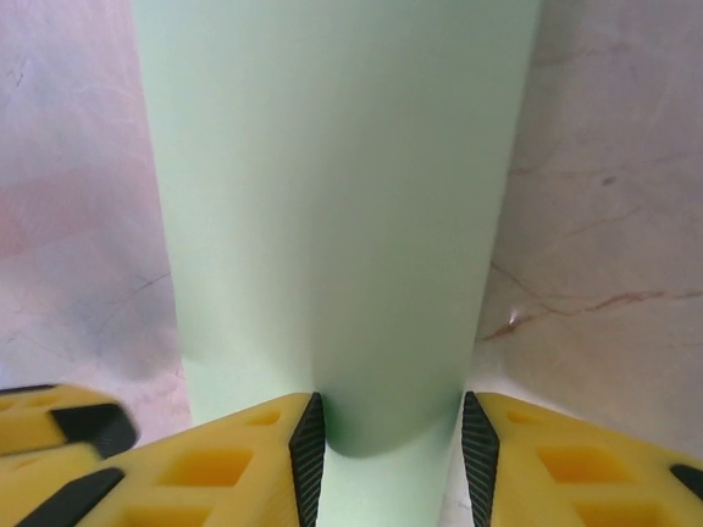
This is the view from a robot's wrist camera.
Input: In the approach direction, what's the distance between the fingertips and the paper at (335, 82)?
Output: 2.5 centimetres
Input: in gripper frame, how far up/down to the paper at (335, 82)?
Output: up by 5.9 centimetres
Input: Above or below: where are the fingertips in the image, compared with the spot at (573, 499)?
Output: above
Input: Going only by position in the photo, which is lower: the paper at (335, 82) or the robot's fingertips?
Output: the robot's fingertips
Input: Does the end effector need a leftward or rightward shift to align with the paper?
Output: left
